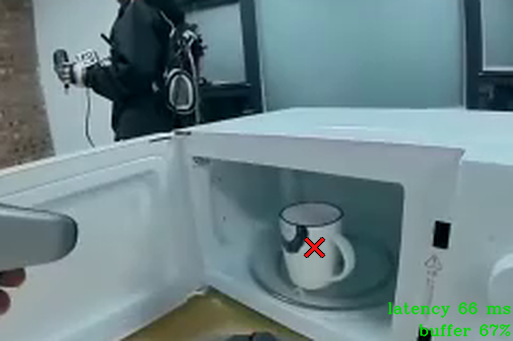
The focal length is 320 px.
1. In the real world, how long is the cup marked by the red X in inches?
4.2
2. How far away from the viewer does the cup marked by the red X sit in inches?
14.2
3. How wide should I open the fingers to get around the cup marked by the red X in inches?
3.0
